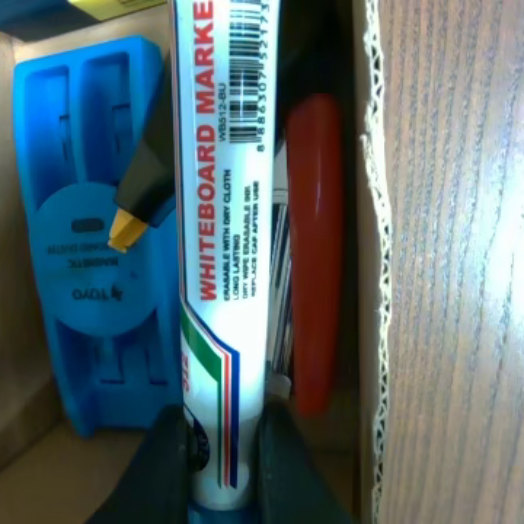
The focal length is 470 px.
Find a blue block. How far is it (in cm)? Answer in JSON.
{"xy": [86, 89], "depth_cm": 16.1}
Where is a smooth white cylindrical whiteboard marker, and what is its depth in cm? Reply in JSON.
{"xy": [226, 29], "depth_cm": 6.3}
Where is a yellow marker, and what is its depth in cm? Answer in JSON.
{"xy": [128, 227], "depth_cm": 15.2}
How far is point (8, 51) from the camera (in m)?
0.19
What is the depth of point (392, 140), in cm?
15.4
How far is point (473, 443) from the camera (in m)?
0.16
